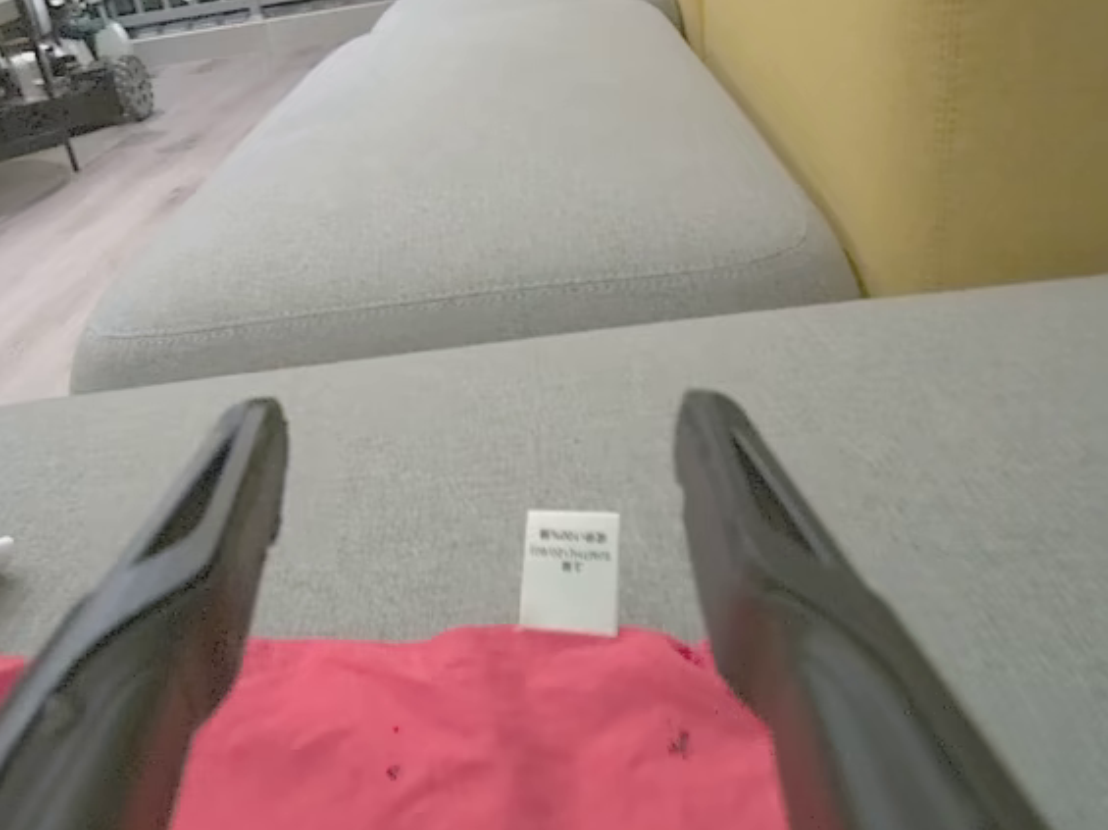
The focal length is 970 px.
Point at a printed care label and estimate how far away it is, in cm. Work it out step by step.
Location: (571, 540)
Endpoints: (568, 630), (570, 512)
Apparent size = √((570 − 568)² + (630 − 512)²) = 118 px
True size ≈ 3.1 cm
Depth = focal length × true size ÷ apparent size = 970 × 3.1 ÷ 118 = 25.5 cm
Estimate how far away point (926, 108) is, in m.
0.570
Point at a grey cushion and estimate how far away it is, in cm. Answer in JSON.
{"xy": [518, 181], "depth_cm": 72.9}
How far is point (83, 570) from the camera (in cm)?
34.2
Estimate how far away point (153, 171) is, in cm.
250.7
